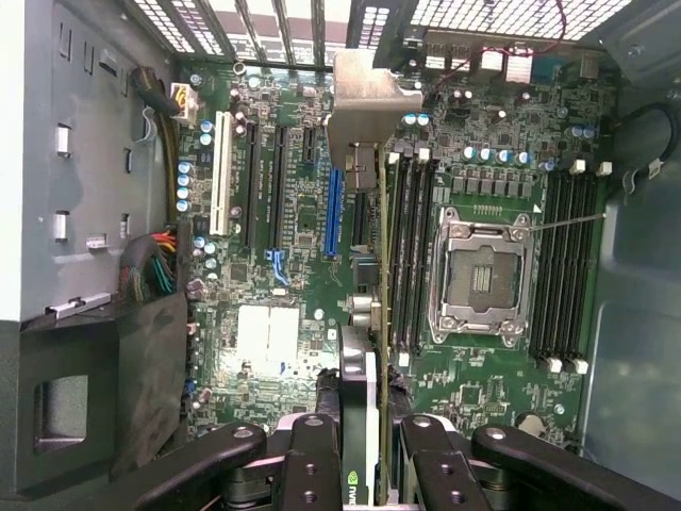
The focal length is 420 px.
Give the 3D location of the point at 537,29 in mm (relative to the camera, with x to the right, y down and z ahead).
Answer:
(124, -145, 260)

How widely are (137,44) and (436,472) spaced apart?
0.899 ft

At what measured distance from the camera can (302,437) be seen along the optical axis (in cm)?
9.7

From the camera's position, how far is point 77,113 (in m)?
0.195

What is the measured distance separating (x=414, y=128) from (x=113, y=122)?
0.647 feet

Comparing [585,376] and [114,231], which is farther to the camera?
[585,376]

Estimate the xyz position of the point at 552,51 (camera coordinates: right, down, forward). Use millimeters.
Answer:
(146, -143, 285)

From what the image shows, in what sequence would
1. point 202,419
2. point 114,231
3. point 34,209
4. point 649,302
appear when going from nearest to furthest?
1. point 34,209
2. point 114,231
3. point 649,302
4. point 202,419

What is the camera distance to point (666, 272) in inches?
10.20

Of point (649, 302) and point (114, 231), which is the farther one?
point (649, 302)

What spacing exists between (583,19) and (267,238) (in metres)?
0.244

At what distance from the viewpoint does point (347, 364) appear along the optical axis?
0.441 feet

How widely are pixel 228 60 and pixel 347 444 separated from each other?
0.892 ft

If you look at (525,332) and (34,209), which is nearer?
(34,209)

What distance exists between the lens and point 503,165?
311 millimetres

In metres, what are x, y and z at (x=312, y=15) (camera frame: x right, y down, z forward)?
(-0.015, -0.133, 0.225)

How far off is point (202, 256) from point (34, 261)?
13.6cm

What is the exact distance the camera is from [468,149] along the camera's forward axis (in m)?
0.305

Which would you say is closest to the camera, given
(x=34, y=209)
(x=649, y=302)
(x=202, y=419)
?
(x=34, y=209)

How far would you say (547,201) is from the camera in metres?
0.314

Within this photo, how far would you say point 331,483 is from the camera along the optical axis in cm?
7.8

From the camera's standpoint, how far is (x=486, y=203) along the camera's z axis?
1.029 ft

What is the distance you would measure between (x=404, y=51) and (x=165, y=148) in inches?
7.12
